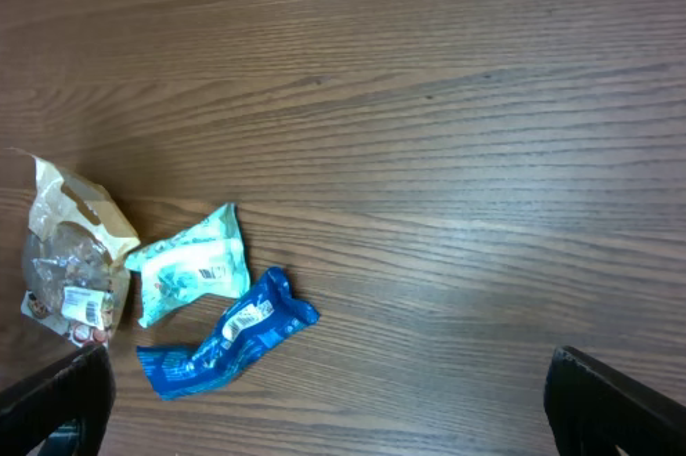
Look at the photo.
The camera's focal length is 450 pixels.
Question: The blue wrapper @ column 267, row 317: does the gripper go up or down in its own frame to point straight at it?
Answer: down

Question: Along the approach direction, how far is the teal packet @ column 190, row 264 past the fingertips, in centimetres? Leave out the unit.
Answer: 26.4

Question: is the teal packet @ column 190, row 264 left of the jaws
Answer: yes

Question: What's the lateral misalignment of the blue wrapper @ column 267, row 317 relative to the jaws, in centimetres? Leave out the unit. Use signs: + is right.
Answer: -5.0

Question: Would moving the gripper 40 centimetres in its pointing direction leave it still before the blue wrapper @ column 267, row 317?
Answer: no

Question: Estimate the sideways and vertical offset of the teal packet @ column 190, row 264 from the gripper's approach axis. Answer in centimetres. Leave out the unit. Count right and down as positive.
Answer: -12.2, 14.0

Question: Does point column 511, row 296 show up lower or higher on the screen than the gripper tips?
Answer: higher

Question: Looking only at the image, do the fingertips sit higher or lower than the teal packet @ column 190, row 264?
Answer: lower

